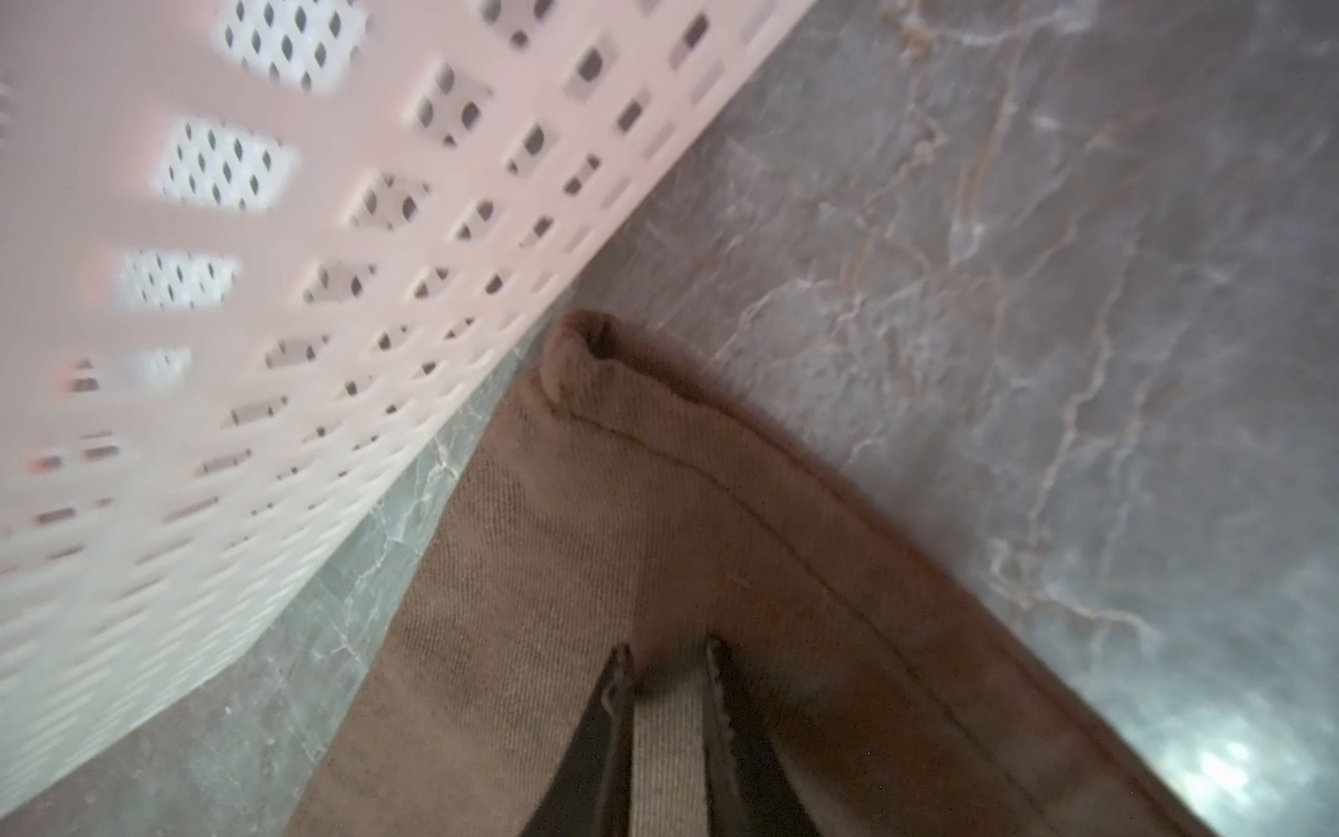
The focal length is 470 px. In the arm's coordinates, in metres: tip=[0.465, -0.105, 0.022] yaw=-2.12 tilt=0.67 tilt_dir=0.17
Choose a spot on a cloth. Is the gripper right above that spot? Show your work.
Cloth: pixel (639, 521)
Spot straight below the gripper: (672, 658)
Offset right in the picture ~ -0.007 m
Offset up in the picture ~ 0.027 m
Picture right, in the arm's axes = (cos(yaw), sin(yaw)) = (cos(-2.12), sin(-2.12)) = (-0.522, -0.853)
Picture up, in the arm's axes = (-sin(yaw), cos(yaw)) = (0.853, -0.522)
Move = offset right * picture right + offset up * picture up = -0.007 * (-0.522, -0.853) + 0.027 * (0.853, -0.522) = (0.027, -0.008) m
Target = tip + move = (0.465, -0.105) + (0.027, -0.008) = (0.492, -0.113) m
Length of the move = sqrt(0.027**2 + (-0.008)**2) = 0.028 m
Lined up (within 0.02 m)? 0.028 >= 0.02, so no
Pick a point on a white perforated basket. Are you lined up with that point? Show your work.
White perforated basket: pixel (309, 193)
Spot straight below the gripper: (672, 658)
Offset right in the picture ~ -0.006 m
Offset up in the picture ~ 0.069 m
Picture right, in the arm's axes = (cos(yaw), sin(yaw)) = (cos(-2.12), sin(-2.12)) = (-0.522, -0.853)
Picture up, in the arm's axes = (-sin(yaw), cos(yaw)) = (0.853, -0.522)
Move = offset right * picture right + offset up * picture up = -0.006 * (-0.522, -0.853) + 0.069 * (0.853, -0.522) = (0.062, -0.031) m
Target = tip + move = (0.465, -0.105) + (0.062, -0.031) = (0.527, -0.136) m
Length of the move = sqrt(0.062**2 + (-0.031)**2) = 0.069 m
Lined up (within 0.02 m)? 0.069 >= 0.02, so no
